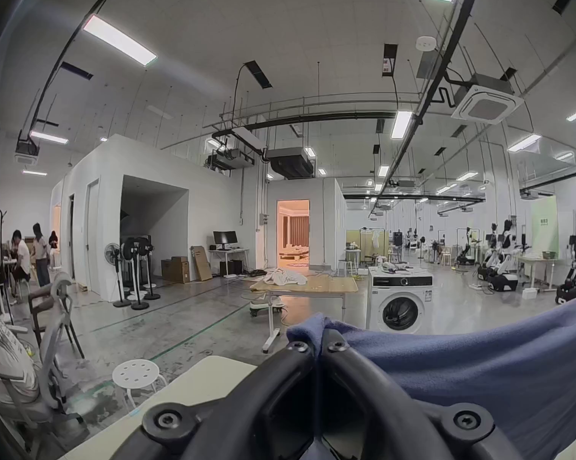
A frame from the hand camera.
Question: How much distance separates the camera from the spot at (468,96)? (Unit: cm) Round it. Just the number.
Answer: 201

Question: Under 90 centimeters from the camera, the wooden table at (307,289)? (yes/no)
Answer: no

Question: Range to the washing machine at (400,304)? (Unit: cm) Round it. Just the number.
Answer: 178

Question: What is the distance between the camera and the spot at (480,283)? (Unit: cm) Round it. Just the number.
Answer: 383

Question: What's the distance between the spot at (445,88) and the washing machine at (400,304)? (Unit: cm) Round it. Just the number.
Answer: 394

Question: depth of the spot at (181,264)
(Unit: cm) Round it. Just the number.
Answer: 490

